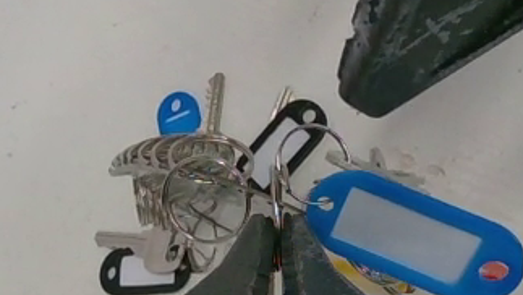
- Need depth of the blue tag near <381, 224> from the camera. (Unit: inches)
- roughly 6 inches
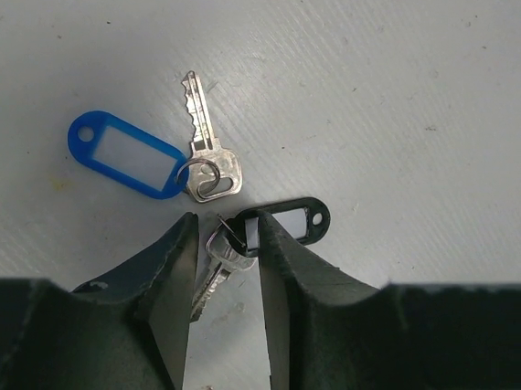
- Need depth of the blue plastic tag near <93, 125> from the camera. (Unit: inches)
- roughly 5 inches
